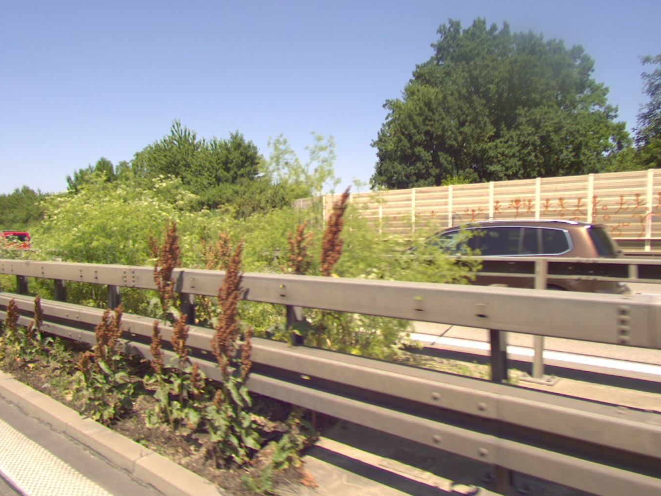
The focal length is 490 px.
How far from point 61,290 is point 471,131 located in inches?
1300

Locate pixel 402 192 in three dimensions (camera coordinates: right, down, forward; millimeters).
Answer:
(3716, -2790, 25568)

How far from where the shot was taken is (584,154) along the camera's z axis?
3824 centimetres

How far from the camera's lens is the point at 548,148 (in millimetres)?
41979

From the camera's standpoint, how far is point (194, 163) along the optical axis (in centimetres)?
5114

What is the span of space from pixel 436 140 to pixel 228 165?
22239 mm

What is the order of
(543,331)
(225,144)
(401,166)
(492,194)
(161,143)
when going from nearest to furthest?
(543,331)
(492,194)
(401,166)
(225,144)
(161,143)

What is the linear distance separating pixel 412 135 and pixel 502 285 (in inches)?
1444

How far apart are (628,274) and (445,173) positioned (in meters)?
33.4

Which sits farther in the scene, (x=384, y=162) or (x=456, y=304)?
(x=384, y=162)

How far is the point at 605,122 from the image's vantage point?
45637mm

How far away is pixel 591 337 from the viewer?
6.68ft

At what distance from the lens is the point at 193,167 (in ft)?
167

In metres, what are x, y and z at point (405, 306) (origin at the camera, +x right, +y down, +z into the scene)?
(0.39, 0.30, 2.61)

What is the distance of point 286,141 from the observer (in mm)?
4496

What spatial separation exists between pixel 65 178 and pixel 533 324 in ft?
258

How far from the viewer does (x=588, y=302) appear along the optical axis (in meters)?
2.06

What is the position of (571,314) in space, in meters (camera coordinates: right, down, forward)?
(1.00, 0.27, 2.10)

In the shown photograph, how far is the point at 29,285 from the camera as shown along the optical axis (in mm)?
7297

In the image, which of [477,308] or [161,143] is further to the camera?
[161,143]

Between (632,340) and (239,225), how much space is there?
3.81 meters

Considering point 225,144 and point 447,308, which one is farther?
point 225,144

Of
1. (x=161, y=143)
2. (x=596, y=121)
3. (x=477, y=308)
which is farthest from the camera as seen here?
(x=161, y=143)
